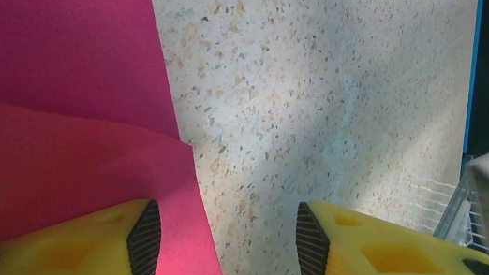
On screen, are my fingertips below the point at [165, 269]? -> no
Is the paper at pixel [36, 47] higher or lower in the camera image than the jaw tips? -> higher
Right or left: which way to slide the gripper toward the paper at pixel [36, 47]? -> left
